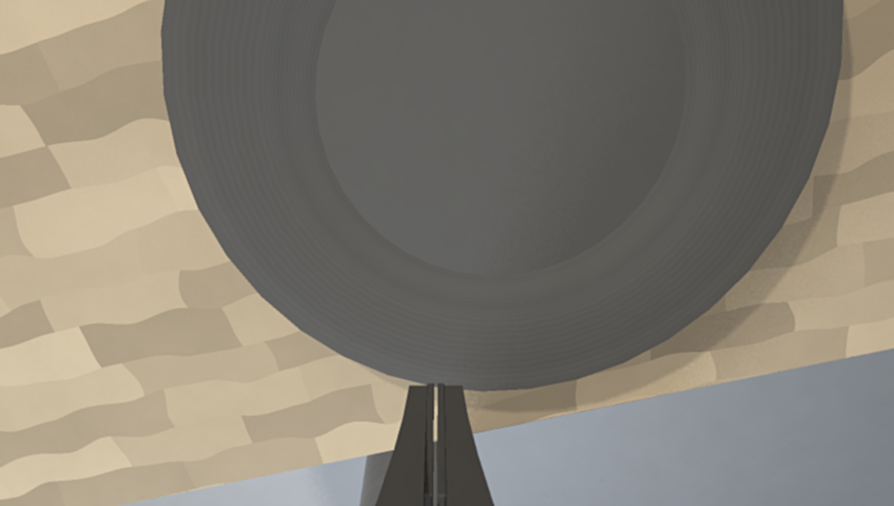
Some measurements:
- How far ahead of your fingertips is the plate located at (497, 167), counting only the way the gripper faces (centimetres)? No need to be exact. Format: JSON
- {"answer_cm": 14}
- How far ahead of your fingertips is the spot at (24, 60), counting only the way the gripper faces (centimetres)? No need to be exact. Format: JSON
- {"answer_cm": 14}
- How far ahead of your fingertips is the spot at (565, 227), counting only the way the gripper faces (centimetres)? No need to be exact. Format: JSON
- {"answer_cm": 14}
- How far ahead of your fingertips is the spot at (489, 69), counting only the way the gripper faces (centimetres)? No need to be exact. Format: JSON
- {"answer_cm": 14}
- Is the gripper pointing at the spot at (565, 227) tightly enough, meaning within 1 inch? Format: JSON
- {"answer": false}
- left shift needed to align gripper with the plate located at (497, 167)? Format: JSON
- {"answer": false}
